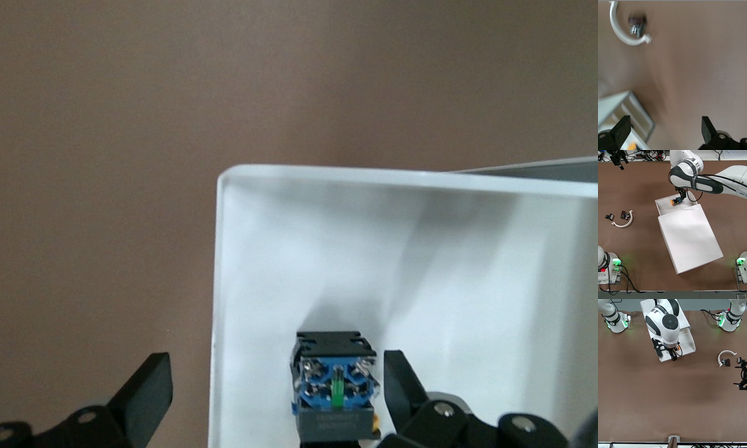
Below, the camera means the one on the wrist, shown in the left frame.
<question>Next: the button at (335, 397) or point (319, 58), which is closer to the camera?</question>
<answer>The button at (335, 397)</answer>
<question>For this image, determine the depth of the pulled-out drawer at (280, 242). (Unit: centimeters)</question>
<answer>16.5 centimeters</answer>
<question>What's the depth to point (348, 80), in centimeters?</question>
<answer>37.2 centimeters</answer>
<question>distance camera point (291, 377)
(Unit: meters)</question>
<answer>0.179 meters</answer>
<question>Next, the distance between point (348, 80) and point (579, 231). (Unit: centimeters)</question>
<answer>26.0 centimeters</answer>
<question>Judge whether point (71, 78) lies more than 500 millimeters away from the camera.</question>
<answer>No</answer>
